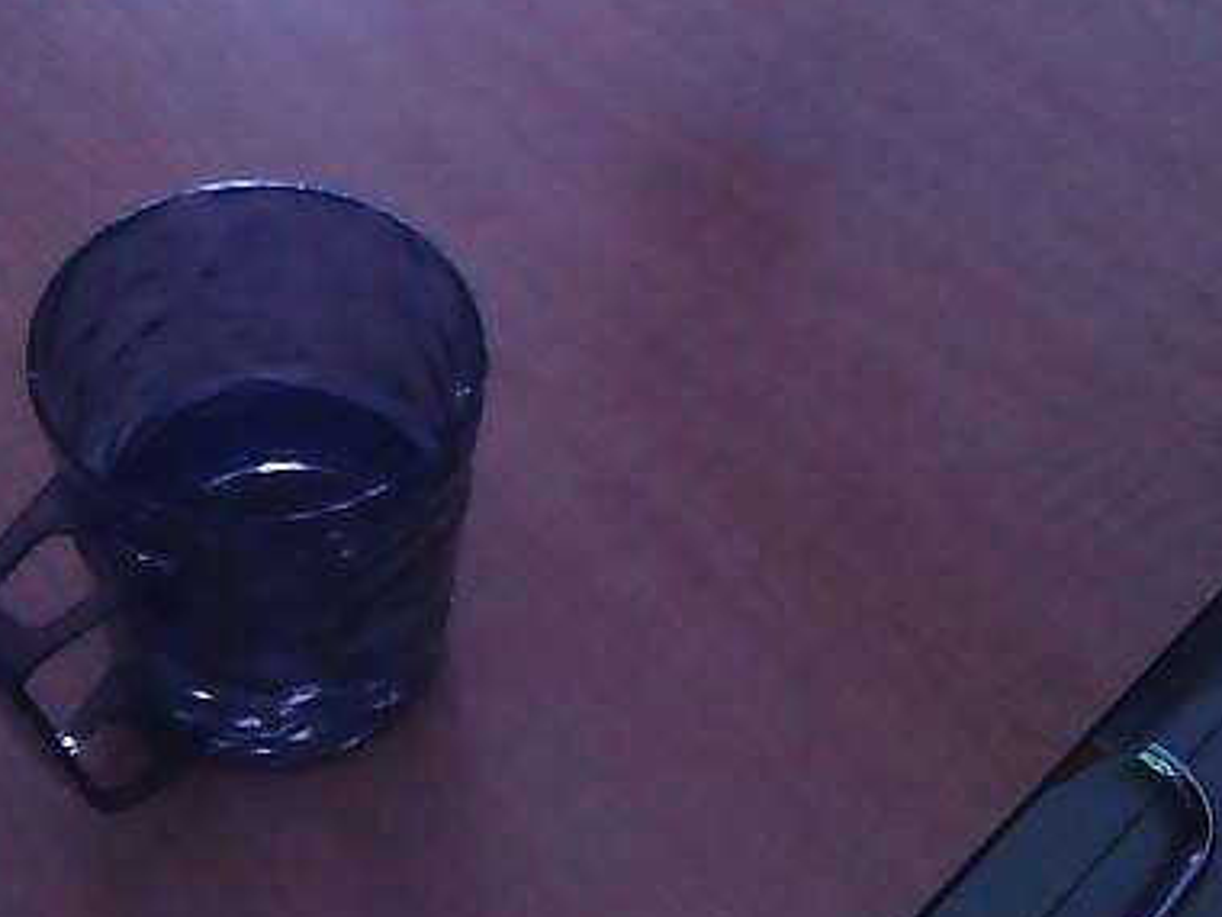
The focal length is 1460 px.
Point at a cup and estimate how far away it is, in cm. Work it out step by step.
Pixel: (252, 355)
Opposite edges: (137, 800), (329, 189)
Apparent size = √((329 - 137)² + (800 - 189)²) = 640 px
Actual size ≈ 13.0 cm
Depth = focal length × actual size / apparent size = 1460 × 13.0 / 640 = 29.7 cm
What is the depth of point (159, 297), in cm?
28.1
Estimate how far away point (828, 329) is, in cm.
39.6
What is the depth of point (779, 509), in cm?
35.8
